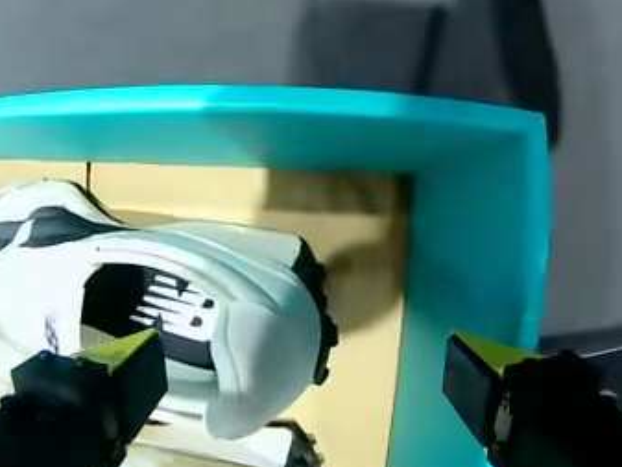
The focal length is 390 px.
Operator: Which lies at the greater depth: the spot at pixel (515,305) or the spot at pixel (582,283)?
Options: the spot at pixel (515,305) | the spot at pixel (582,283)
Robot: the spot at pixel (582,283)
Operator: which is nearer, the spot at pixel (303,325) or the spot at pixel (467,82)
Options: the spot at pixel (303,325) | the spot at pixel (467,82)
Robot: the spot at pixel (303,325)
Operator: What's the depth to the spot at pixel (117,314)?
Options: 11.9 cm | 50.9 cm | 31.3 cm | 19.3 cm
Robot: 19.3 cm
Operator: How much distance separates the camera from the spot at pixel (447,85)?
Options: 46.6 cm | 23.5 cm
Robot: 23.5 cm
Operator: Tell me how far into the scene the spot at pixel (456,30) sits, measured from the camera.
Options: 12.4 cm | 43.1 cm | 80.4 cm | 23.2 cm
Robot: 23.2 cm
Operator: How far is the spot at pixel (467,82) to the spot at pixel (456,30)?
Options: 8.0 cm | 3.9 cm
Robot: 3.9 cm
